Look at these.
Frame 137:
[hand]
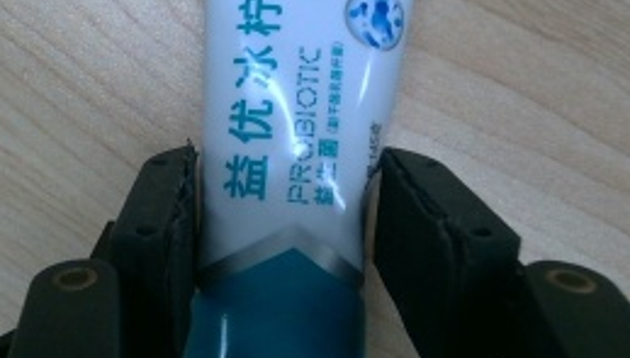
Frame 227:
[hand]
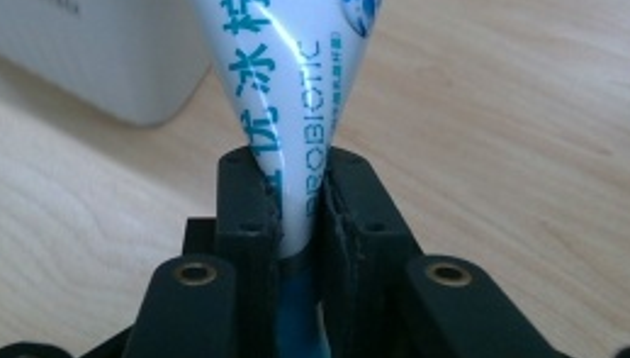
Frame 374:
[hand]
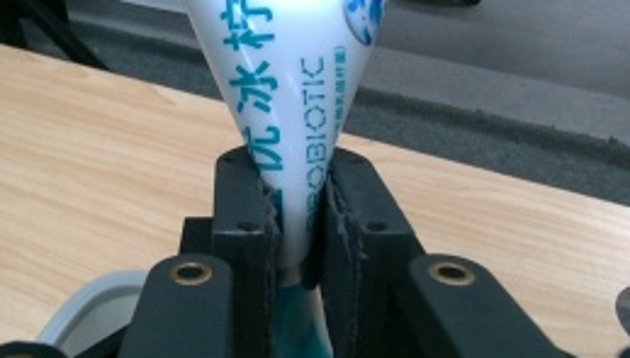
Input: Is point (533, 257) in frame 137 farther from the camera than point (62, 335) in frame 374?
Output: No.
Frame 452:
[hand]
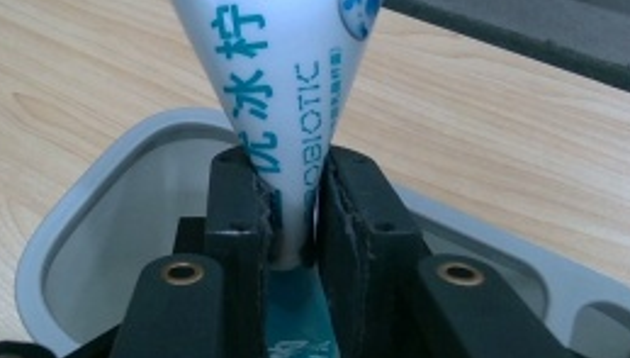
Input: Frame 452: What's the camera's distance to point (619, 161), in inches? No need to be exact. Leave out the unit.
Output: 12
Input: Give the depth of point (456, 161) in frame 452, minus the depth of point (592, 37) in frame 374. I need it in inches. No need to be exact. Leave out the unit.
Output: -53
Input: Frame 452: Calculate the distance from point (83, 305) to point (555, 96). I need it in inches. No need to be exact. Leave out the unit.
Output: 12
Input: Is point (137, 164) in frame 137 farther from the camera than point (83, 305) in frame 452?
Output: No.
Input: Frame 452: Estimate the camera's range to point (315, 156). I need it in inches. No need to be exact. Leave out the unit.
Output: 3
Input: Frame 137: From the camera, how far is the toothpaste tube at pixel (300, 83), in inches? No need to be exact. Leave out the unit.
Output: 3
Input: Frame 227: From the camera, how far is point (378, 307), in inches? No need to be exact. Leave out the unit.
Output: 3
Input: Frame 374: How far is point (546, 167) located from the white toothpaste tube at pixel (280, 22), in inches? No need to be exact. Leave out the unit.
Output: 50
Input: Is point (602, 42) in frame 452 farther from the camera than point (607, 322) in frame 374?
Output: Yes.
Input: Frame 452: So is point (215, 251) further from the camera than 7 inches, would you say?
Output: No.
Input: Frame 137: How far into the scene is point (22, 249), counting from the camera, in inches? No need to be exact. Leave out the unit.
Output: 4
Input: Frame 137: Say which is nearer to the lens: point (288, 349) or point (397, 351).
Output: point (288, 349)
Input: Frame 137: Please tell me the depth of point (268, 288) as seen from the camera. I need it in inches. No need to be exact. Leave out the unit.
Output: 3
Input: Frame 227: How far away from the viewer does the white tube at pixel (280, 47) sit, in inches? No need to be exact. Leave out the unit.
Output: 3
